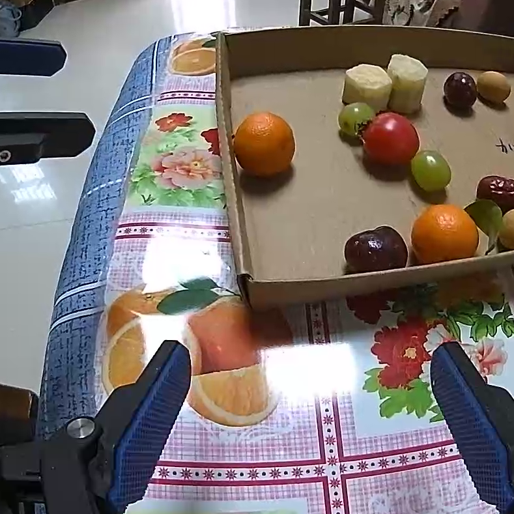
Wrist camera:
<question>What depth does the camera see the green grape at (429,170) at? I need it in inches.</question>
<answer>8.8in or so.</answer>
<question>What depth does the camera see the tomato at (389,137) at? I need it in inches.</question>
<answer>8.7in or so.</answer>
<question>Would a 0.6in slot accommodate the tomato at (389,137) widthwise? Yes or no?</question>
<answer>no</answer>
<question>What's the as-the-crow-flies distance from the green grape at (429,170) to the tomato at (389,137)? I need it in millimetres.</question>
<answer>I get 30mm.</answer>
